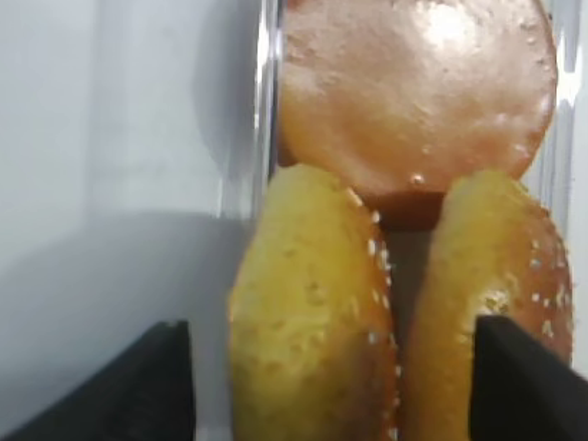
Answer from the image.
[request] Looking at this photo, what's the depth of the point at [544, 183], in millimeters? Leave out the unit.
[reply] 242
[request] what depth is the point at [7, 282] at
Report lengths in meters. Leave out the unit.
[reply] 0.190
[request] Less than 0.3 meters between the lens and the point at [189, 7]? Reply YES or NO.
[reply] YES.
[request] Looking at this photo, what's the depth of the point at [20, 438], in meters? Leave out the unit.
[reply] 0.081
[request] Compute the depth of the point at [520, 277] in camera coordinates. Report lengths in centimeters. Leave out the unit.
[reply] 15.1
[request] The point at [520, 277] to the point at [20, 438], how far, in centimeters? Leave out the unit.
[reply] 10.7
